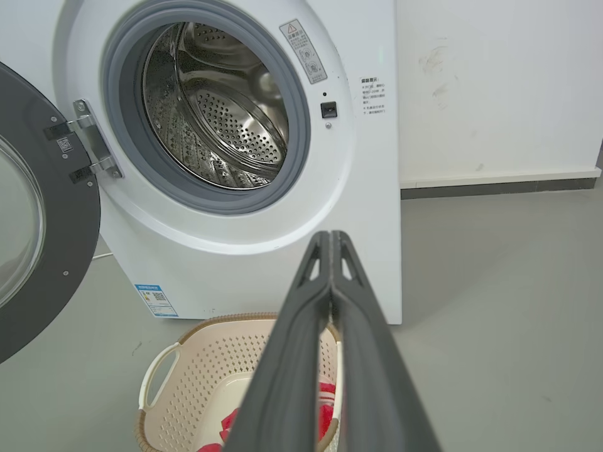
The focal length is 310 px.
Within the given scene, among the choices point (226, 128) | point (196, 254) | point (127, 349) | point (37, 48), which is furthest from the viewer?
point (226, 128)

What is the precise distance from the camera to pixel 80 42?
478mm

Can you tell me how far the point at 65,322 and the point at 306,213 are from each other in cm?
84.3

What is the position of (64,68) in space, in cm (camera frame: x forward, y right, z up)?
(50.4, -37.7, 25.0)

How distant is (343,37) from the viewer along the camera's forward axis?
381 millimetres

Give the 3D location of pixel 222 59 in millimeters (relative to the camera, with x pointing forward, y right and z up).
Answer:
(819, -208, 434)

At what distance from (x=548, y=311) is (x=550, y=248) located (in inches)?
9.30

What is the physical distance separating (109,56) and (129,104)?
0.272ft

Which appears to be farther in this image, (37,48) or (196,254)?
(196,254)

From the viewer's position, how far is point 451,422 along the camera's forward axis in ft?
1.669

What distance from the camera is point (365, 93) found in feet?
1.348

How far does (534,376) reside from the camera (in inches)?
21.08

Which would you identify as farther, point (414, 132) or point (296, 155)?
point (414, 132)

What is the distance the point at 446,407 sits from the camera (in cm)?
53.2

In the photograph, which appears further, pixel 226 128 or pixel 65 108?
pixel 226 128

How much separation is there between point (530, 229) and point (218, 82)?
3.243ft

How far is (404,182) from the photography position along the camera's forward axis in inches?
43.09

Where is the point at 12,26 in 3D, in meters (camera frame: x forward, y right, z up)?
(0.463, -0.430, 0.298)

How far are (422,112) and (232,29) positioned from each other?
72.6cm

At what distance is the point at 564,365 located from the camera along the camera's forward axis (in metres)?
0.536

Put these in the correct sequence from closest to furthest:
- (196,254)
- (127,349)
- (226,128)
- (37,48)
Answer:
(37,48), (196,254), (127,349), (226,128)

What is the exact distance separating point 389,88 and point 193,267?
20.35 inches

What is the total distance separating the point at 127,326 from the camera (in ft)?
2.849
